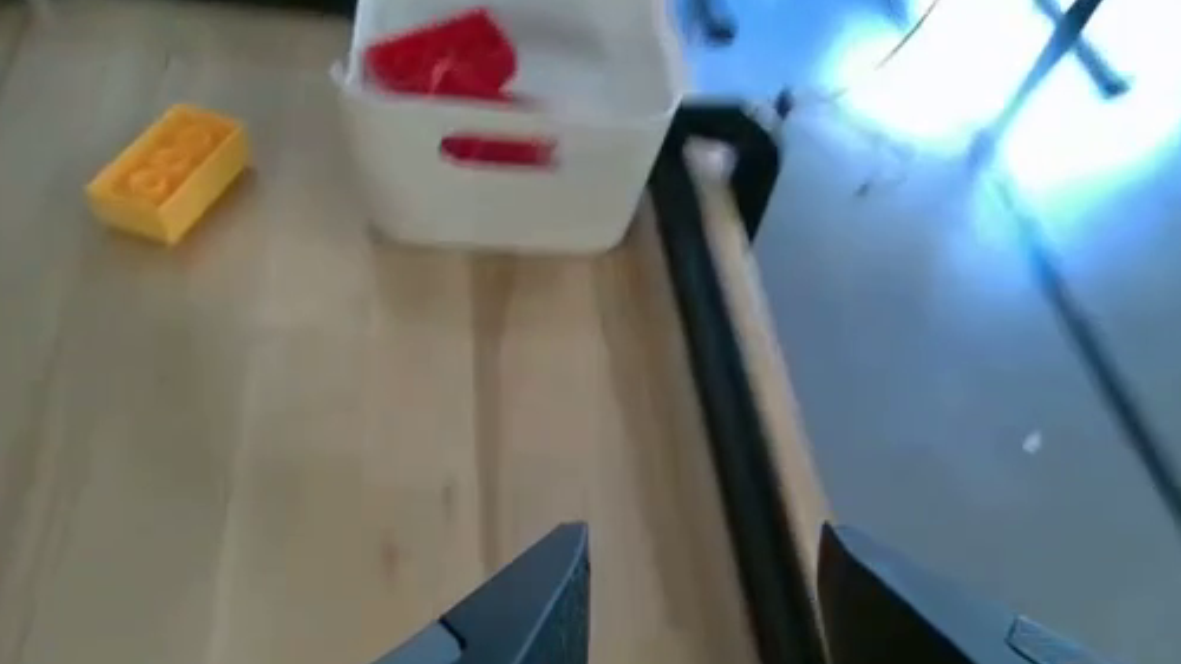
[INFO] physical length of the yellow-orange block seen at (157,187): 0.068 m
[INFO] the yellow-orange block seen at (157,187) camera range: 0.322 m
